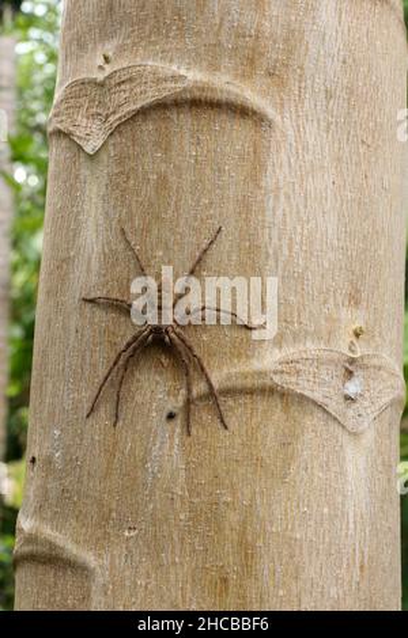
### is the spider at (x=162, y=335) further away than 39cm from cam
Options: No | Yes
Yes

### For the log: distance between the spider at (x=162, y=335) and the surface at (x=63, y=234)?
Options: 9.6cm | 2.5cm | 19.0cm | 4.9cm
9.6cm

### Give the depth of the surface at (x=332, y=426) relative to the camera.
Options: 75.5cm | 37.4cm | 152.7cm
75.5cm

